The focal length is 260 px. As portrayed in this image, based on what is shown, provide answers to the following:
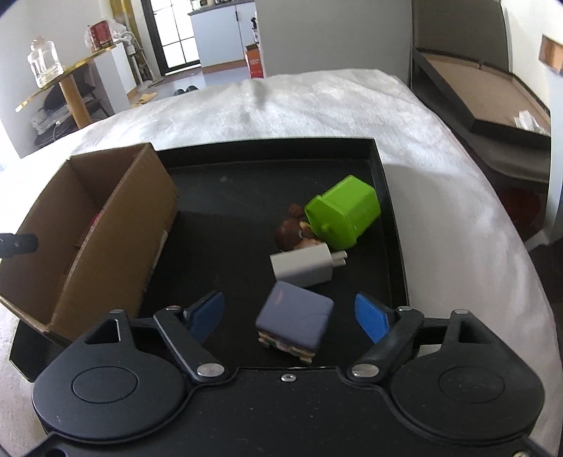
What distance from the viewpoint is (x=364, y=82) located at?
51.7cm

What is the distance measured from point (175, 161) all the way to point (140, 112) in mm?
450

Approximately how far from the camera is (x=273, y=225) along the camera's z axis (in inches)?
10.58

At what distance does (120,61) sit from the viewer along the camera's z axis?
2021mm

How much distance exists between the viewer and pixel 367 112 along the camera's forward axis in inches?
16.67

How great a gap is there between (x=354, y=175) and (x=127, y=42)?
3.39 metres

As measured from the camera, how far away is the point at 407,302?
17.3cm

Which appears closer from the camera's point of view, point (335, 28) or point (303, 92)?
point (303, 92)

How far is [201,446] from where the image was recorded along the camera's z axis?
0.108 feet

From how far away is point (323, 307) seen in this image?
0.17 metres

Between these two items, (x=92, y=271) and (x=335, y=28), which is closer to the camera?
(x=92, y=271)

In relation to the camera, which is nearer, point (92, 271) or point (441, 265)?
point (92, 271)

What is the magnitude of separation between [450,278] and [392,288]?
6.2cm

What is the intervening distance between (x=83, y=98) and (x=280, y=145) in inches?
69.13

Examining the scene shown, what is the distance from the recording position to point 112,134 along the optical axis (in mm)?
564

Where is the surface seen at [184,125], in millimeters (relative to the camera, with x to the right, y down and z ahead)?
(-221, -224, 496)

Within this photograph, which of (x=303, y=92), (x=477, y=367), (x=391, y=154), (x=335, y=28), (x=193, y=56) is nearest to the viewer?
(x=477, y=367)

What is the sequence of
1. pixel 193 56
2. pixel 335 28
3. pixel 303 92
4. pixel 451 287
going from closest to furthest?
pixel 451 287 < pixel 303 92 < pixel 335 28 < pixel 193 56

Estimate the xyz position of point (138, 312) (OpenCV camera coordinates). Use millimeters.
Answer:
(-143, 78, 211)

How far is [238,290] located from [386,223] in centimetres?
15.1

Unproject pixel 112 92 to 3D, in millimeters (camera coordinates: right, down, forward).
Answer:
(-1281, -1006, 1392)

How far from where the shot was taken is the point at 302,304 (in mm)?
170

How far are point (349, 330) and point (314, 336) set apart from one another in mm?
49
